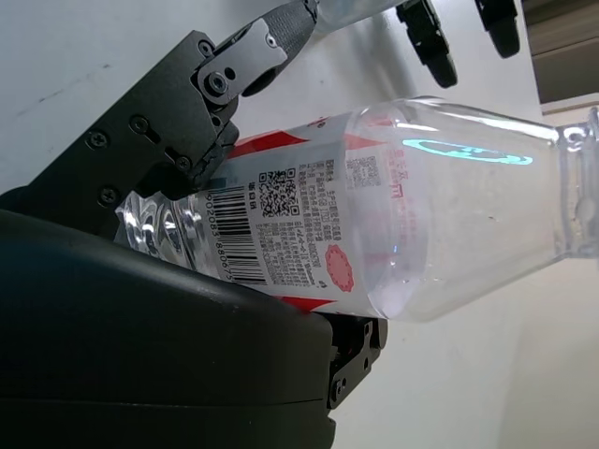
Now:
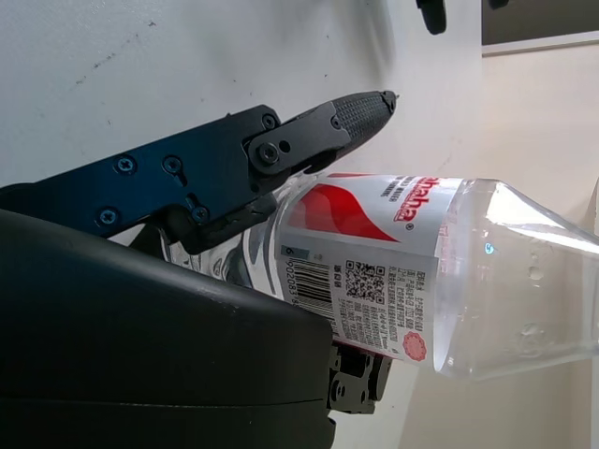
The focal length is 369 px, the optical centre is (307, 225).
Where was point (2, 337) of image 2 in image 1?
on the gripper
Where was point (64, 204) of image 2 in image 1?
on the gripper
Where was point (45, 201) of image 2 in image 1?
on the gripper
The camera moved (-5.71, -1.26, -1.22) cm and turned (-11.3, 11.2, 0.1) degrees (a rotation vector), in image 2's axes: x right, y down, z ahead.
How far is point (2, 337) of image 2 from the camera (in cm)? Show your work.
Same point in image 1: it moves with the camera, so can't triangulate
Depth ≈ 4.5 cm
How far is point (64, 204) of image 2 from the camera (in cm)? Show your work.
Same point in image 1: it moves with the camera, so can't triangulate
Depth ≈ 6.6 cm
